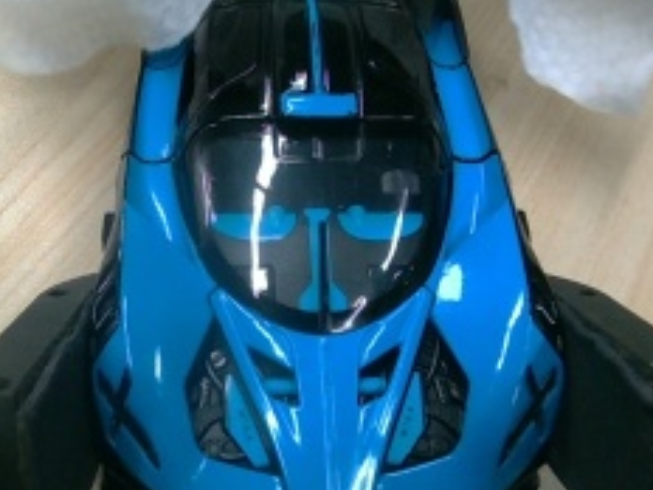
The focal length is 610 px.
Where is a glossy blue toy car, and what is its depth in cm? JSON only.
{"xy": [327, 364], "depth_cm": 8.5}
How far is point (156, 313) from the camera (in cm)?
8.6
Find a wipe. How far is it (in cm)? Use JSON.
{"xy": [35, 1], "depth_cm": 10.8}
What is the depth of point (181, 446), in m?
0.08
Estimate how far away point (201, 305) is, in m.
0.09
